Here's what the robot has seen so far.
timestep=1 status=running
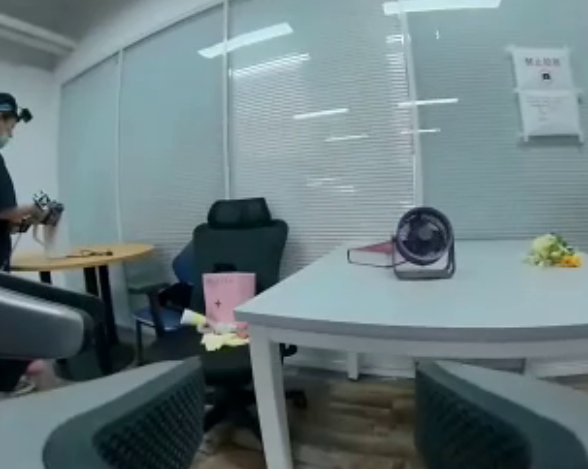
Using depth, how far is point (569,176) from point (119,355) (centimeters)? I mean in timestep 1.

295.0 cm

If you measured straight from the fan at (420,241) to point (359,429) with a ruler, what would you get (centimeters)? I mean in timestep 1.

93.8 cm

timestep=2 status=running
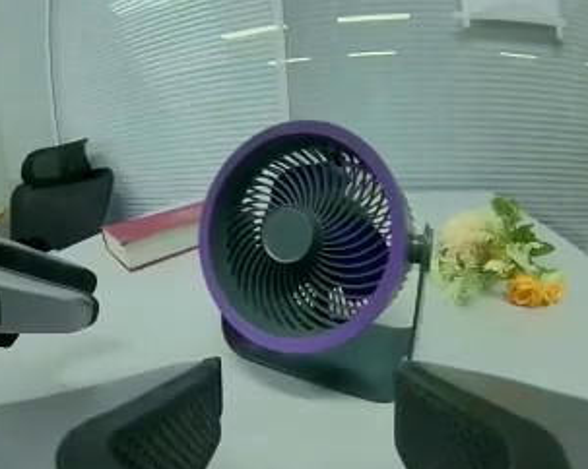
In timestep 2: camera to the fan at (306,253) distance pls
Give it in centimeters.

18.0 cm

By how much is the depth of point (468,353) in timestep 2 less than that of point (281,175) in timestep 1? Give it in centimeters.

141.8 cm

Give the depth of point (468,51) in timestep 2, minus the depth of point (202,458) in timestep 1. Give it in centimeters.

-35.3 cm

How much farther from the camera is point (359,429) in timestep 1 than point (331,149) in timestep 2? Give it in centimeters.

97.5 cm

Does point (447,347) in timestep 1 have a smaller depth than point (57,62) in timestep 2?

Yes

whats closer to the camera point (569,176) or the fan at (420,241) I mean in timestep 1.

The fan at (420,241)

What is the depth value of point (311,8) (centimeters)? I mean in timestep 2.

73.7 cm

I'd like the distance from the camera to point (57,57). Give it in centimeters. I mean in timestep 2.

99.1 cm

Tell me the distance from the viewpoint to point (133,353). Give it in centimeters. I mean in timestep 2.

26.4 cm

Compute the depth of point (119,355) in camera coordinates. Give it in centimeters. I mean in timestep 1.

188.3 cm

